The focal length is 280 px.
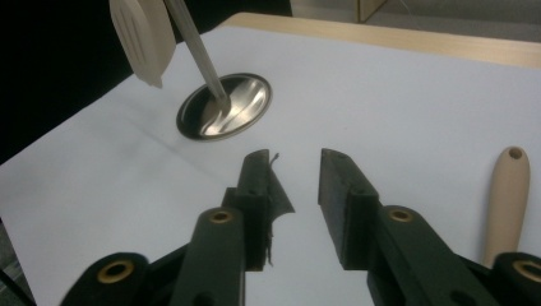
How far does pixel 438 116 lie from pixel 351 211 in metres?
0.278

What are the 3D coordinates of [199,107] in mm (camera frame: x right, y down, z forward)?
(-103, -66, 406)

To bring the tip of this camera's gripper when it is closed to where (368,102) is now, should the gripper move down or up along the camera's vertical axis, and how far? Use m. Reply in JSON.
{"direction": "up", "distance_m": 0.068}

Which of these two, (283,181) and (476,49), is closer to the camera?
(283,181)

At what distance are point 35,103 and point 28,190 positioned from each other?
0.548 metres

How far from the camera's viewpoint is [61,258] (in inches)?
11.94

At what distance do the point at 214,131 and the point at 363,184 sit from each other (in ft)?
1.015

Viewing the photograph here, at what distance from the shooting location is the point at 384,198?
0.826 ft

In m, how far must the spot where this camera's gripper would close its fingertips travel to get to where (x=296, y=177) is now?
0.183

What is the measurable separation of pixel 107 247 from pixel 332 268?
0.236m

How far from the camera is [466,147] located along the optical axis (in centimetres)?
26.3

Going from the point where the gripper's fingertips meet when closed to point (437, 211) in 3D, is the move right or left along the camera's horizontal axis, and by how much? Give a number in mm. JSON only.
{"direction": "right", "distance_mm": 132}

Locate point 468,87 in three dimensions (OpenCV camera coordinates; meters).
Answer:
(0.225, -0.074, 0.310)

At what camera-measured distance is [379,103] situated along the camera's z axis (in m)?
0.331

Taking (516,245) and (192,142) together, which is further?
(192,142)

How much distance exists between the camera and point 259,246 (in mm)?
76

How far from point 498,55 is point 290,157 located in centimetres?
29.9

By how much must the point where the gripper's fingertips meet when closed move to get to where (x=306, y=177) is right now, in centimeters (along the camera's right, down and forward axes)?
(3.0, 2.0, 17.7)

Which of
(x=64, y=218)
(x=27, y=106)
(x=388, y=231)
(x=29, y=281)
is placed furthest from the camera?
(x=27, y=106)

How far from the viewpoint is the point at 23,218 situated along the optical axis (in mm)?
360

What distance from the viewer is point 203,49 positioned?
1.133 ft

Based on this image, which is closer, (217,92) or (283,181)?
(283,181)

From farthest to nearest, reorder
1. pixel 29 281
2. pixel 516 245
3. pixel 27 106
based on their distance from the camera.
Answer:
pixel 27 106, pixel 29 281, pixel 516 245

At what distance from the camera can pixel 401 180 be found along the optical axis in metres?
0.259

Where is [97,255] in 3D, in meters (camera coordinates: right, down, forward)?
(-0.183, 0.110, 0.293)

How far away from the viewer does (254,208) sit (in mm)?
76

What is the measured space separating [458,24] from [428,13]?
0.213 m
